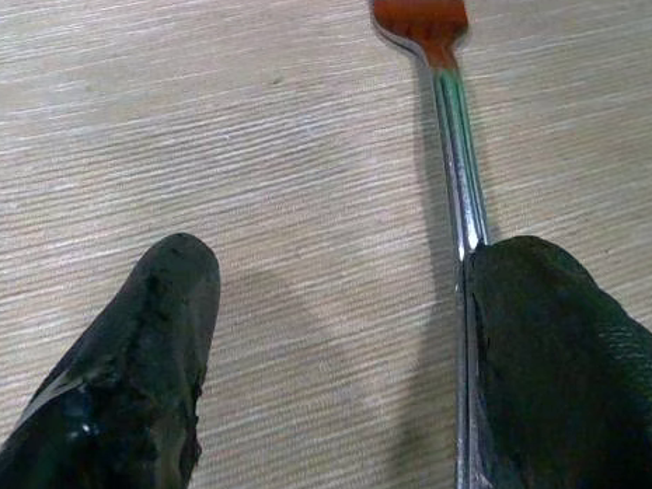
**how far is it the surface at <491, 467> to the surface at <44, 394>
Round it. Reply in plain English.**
The surface at <491, 467> and the surface at <44, 394> sit about 7 cm from each other.

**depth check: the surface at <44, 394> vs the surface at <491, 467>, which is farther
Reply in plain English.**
Between the surface at <44, 394> and the surface at <491, 467>, the greater distance from the camera belongs to the surface at <491, 467>.

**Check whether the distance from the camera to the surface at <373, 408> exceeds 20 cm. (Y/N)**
N

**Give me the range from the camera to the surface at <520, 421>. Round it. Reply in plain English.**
The surface at <520, 421> has a depth from the camera of 8 cm.

